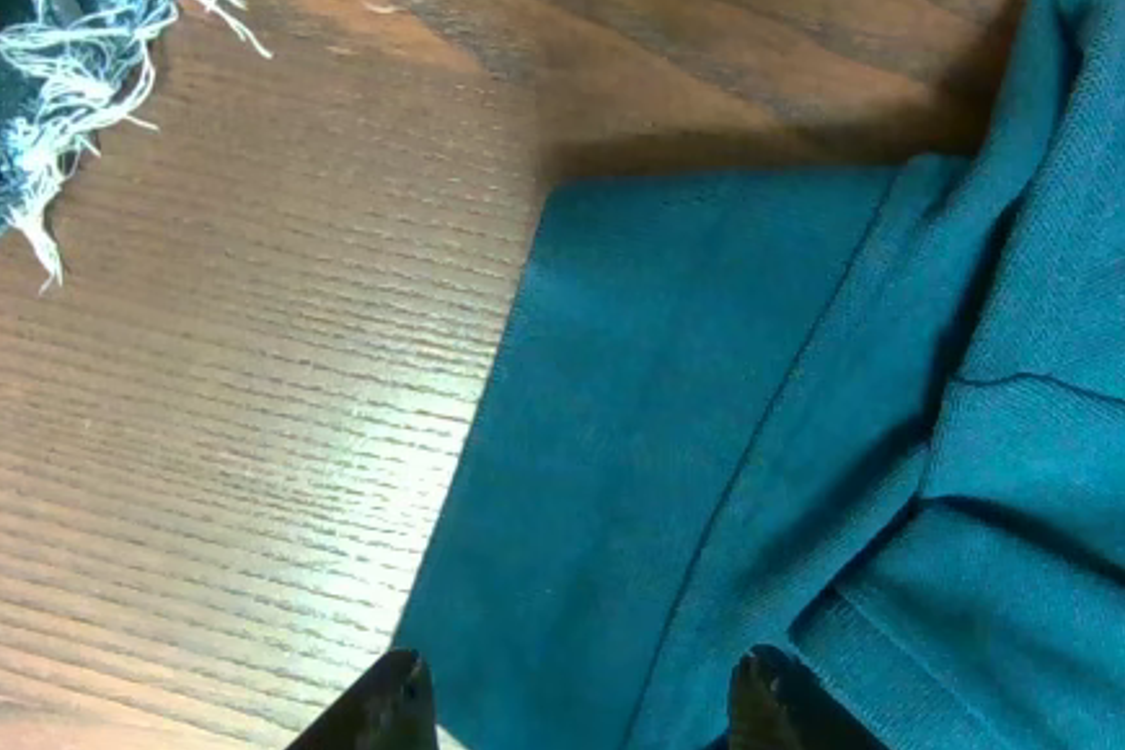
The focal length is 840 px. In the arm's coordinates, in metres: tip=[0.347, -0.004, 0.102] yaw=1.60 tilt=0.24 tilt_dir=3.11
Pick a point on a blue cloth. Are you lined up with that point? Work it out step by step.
Blue cloth: pixel (1043, 316)
Going straight down, the gripper lands at: (573, 440)
Gap right in the image ≈ 0.105 m
Gap up in the image ≈ 0.031 m
Image right, in the arm's axes = (cos(yaw), sin(yaw)) = (cos(1.60), sin(1.60)) = (-0.029, 1.000)
Image up, in the arm's axes = (-sin(yaw), cos(yaw)) = (-1.000, -0.029)
Move = gap right · image right + gap up · image up = 0.105 · (-0.029, 1.000) + 0.031 · (-1.000, -0.029) = (-0.034, 0.104) m
New position = tip + move = (0.347, -0.004) + (-0.034, 0.104) = (0.313, 0.100) m
Length of the move = √((-0.034)² + 0.104²) = 0.109 m
Lined up (within 0.02 m)? 0.109 ≥ 0.02, so no
